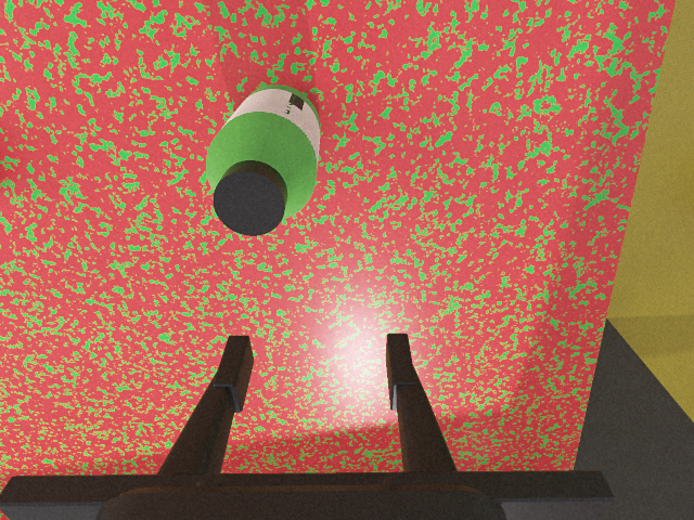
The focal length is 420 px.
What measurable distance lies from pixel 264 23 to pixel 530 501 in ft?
0.848

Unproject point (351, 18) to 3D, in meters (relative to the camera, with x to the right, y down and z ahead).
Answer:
(0.003, -0.140, 0.242)

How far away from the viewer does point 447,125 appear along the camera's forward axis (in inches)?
10.88

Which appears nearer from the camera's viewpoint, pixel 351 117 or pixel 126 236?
pixel 351 117

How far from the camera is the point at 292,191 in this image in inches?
7.60

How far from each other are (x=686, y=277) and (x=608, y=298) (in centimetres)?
150.8

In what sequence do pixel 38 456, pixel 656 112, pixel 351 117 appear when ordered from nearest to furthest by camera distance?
pixel 351 117 → pixel 38 456 → pixel 656 112

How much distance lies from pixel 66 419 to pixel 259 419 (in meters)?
0.197

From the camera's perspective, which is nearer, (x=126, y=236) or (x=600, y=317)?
(x=126, y=236)

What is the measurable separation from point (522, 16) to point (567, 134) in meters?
0.084

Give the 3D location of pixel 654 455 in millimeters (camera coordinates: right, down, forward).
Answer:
(846, 539, 1149)

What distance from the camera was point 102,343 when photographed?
37.4 cm

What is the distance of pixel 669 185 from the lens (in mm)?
1298

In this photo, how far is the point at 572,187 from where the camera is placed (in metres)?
0.303

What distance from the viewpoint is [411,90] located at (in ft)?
0.866

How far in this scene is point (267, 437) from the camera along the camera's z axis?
1.489 feet

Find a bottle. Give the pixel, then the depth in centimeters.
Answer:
[265, 160], 18.2 centimeters

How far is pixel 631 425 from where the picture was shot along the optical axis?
1.230 metres
